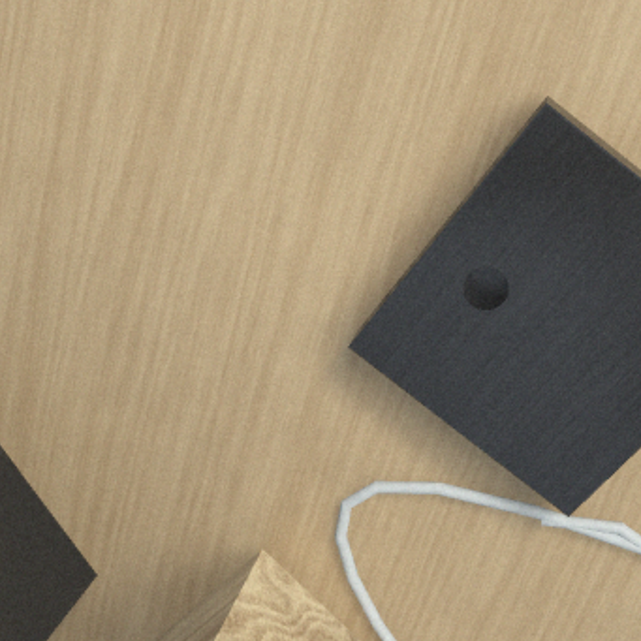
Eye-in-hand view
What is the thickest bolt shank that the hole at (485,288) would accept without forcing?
0.011 m
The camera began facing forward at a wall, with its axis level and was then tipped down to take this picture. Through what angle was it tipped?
67°
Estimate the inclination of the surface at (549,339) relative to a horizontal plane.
0°
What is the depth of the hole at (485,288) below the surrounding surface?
0.009 m
